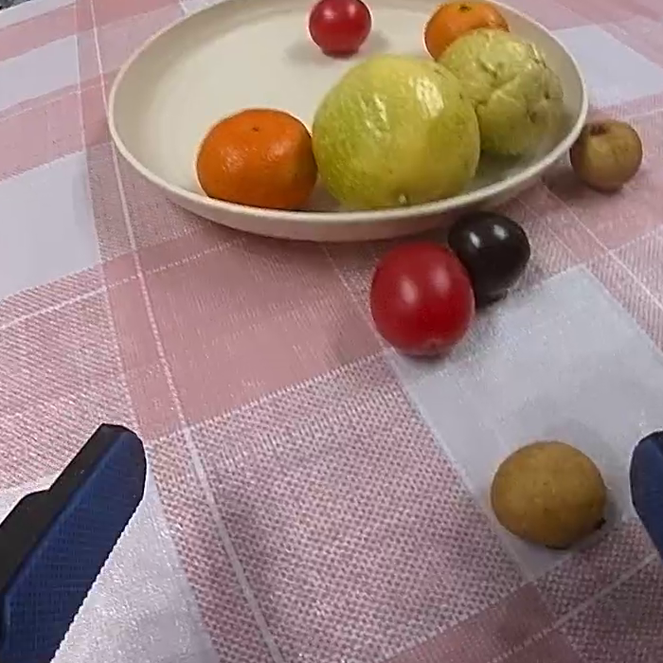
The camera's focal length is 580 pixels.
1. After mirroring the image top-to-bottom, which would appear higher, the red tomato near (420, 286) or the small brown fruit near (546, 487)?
the small brown fruit
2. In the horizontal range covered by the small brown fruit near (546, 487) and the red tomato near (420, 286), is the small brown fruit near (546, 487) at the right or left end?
right
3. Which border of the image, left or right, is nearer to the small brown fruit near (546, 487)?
right
